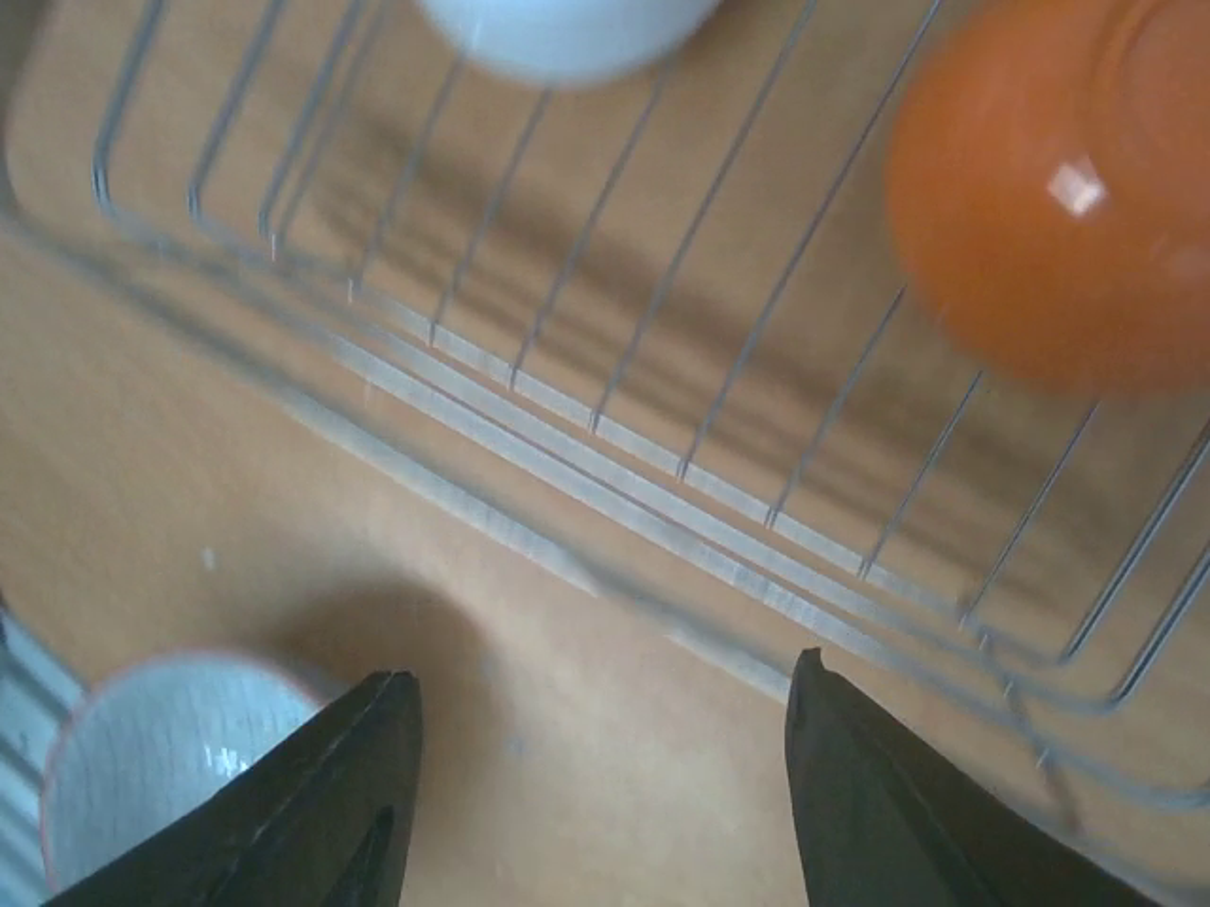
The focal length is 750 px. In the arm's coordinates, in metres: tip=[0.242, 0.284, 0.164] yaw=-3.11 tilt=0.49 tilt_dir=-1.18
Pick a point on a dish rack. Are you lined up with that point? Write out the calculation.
Dish rack: at (770, 543)
Going straight down, the gripper lands at: (691, 551)
Gap right in the image ≈ 0.026 m
Gap up in the image ≈ 0.004 m
Image right, in the arm's axes = (cos(yaw), sin(yaw)) = (cos(-3.11), sin(-3.11)) = (-1.000, -0.032)
Image up, in the arm's axes = (-sin(yaw), cos(yaw)) = (0.032, -1.000)
Move = gap right · image right + gap up · image up = 0.026 · (-1.000, -0.032) + 0.004 · (0.032, -1.000) = (-0.026, -0.005) m
Target = tip + move = (0.242, 0.284) + (-0.026, -0.005) = (0.216, 0.279) m
Distance to move = √((-0.026)² + (-0.005)²) = 0.026 m
Lined up (within 0.02 m)? 0.026 ≥ 0.02, so no
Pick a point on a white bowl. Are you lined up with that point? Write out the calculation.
White bowl: at (165, 732)
Going straight down, the gripper lands at: (691, 551)
Gap right in the image ≈ -0.174 m
Gap up in the image ≈ -0.062 m
Image right, in the arm's axes = (cos(yaw), sin(yaw)) = (cos(-3.11), sin(-3.11)) = (-1.000, -0.032)
Image up, in the arm's axes = (-sin(yaw), cos(yaw)) = (0.032, -1.000)
Move = gap right · image right + gap up · image up = -0.174 · (-1.000, -0.032) + (-0.062) · (0.032, -1.000) = (0.172, 0.068) m
Target = tip + move = (0.242, 0.284) + (0.172, 0.068) = (0.414, 0.352) m
Distance to move = √(0.172² + 0.068²) = 0.185 m
Lined up (within 0.02 m)? 0.185 ≥ 0.02, so no
